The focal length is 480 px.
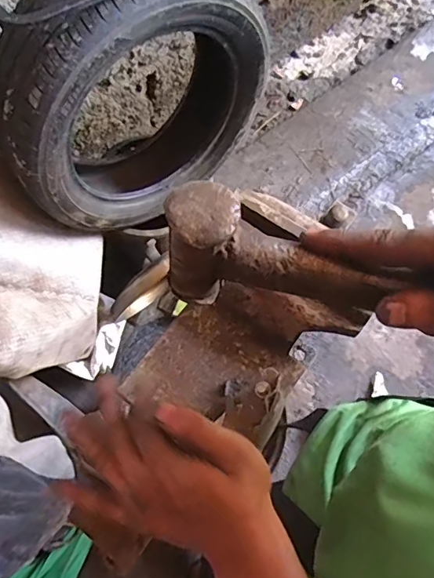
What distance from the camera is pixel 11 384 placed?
885mm

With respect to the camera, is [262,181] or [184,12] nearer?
[184,12]

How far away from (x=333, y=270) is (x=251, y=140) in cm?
142.5

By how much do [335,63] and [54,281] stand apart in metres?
1.461

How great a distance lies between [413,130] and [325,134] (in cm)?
31.4

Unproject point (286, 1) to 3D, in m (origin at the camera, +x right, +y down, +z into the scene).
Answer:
(0.226, -0.945, 1.558)

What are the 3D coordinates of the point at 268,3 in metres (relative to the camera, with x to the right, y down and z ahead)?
(0.162, -0.910, 1.506)

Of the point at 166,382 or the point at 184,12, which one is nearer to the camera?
the point at 166,382

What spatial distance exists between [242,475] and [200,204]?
17.1 centimetres

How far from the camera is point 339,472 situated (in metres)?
0.452

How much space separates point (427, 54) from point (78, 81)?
5.308ft

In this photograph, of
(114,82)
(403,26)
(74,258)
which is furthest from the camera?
(403,26)

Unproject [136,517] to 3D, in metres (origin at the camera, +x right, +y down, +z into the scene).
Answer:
(-0.054, 0.154, 0.326)

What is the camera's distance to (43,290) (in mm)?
954

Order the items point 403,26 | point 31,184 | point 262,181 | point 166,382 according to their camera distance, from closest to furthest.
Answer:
point 166,382 → point 31,184 → point 262,181 → point 403,26

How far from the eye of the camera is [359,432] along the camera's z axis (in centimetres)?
49.7

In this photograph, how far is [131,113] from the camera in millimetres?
1415

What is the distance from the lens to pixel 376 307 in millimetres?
274

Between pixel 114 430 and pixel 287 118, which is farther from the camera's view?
pixel 287 118

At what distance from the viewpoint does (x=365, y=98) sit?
1.719 metres

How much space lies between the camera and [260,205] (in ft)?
1.340

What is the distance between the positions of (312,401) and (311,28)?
1.366 meters

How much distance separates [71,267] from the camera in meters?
1.017
